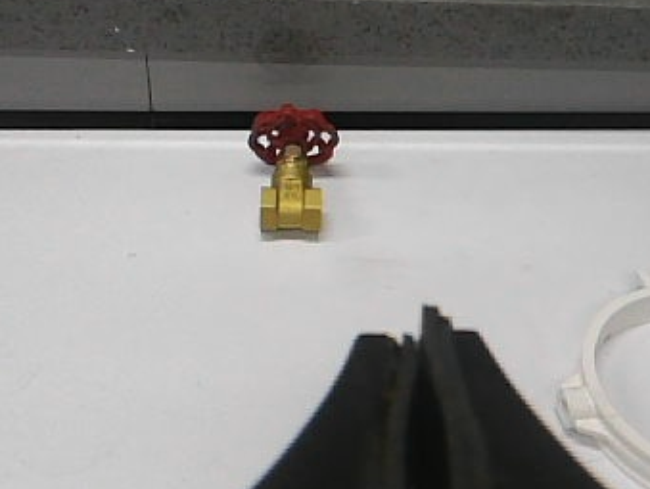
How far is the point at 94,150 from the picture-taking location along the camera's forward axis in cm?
57.9

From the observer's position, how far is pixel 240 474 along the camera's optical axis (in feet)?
1.35

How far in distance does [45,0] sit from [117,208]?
121 mm

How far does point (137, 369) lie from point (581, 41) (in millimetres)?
317

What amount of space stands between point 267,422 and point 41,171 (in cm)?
22.6

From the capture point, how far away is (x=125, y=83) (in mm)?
584

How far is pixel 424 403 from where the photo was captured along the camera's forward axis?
12.1cm

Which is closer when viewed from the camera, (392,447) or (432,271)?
(392,447)

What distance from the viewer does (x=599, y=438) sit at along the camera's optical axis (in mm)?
421

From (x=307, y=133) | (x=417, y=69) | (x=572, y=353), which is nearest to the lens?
(x=572, y=353)

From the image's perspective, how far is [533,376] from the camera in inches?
17.88

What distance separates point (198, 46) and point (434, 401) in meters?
0.47

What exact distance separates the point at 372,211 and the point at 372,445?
17.79 inches

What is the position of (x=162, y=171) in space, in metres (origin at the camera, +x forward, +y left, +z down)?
(0.565, 0.096, -0.043)

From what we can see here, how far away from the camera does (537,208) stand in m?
0.55

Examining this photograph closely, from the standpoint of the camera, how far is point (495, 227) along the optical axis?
535mm

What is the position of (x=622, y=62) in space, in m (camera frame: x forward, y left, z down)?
(0.563, -0.184, -0.112)

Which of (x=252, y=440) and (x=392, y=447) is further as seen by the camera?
(x=252, y=440)

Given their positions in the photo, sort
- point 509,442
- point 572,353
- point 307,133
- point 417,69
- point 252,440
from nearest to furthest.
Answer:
point 509,442 < point 252,440 < point 572,353 < point 307,133 < point 417,69

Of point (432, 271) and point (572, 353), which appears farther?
point (432, 271)

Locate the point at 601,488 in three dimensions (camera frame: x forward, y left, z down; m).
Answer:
(0.082, -0.024, 0.021)

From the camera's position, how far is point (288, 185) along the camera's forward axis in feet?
1.71

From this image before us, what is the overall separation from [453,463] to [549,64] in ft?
1.67
